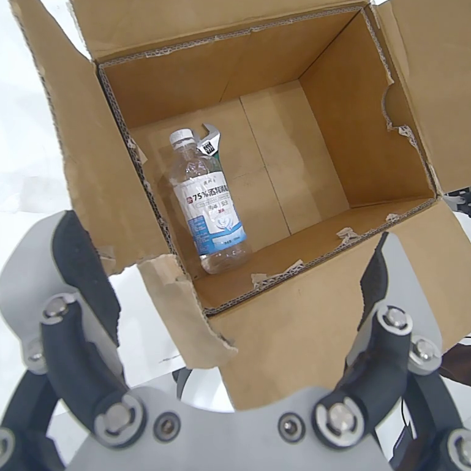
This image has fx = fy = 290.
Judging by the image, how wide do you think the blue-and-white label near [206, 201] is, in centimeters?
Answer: around 5.9 centimeters
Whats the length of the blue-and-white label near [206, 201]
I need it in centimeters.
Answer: around 9.1 centimeters
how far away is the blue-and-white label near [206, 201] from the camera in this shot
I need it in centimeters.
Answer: around 34.7 centimeters
